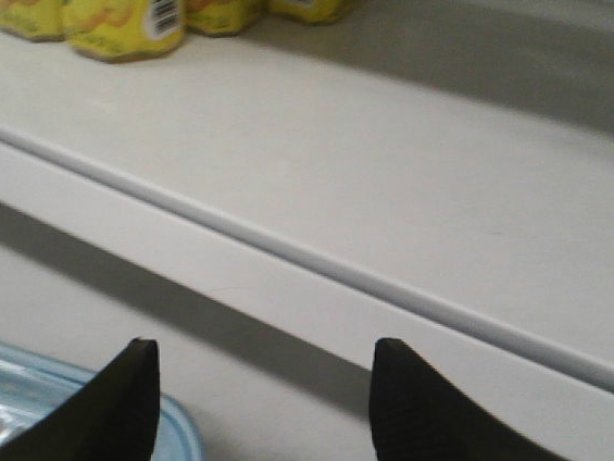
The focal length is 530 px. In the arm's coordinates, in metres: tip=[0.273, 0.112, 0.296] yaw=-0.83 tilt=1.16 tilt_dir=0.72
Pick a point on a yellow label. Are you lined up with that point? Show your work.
Yellow label: at (110, 29)
Going straight down, the gripper lands at: (253, 455)
Gap right in the image: about -0.082 m
Gap up in the image: about 0.230 m
Image right, in the arm's axes = (cos(yaw), sin(yaw)) = (cos(-0.83), sin(-0.83)) = (0.675, -0.738)
Image up, in the arm's axes = (-sin(yaw), cos(yaw)) = (0.738, 0.675)
Move = gap right * image right + gap up * image up = -0.082 * (0.675, -0.738) + 0.230 * (0.738, 0.675) = (0.114, 0.216) m
Target = tip + move = (0.273, 0.112) + (0.114, 0.216) = (0.387, 0.328) m
Length of the move = sqrt(0.114^2 + 0.216^2) = 0.244 m
Lined up (within 0.02 m)? 0.244 >= 0.02, so no
